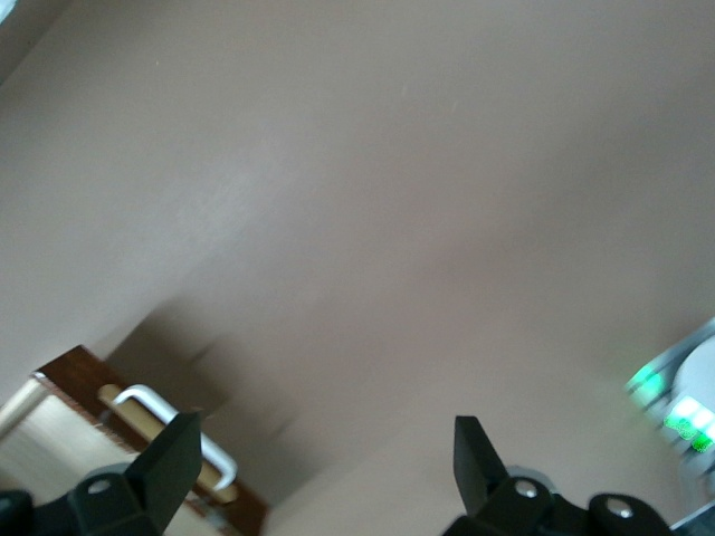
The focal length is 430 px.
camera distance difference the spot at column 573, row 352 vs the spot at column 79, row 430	0.08m.
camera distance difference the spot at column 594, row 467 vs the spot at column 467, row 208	0.09m.
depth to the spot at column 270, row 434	0.68m.
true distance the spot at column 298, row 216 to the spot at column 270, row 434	0.35m.
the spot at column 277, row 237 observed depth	0.60m.
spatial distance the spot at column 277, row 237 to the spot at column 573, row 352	0.46m.
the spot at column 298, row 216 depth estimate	0.59m.
